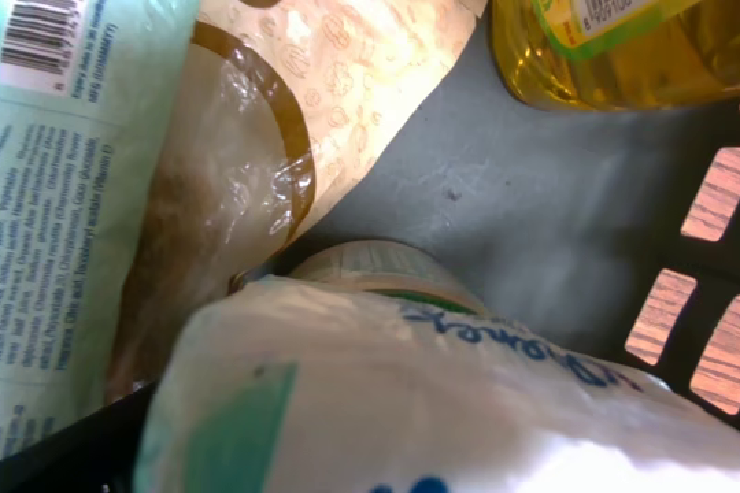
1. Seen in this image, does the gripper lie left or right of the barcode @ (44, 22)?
Right.
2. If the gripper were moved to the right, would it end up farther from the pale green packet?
Yes.
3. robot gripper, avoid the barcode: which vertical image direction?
Down.
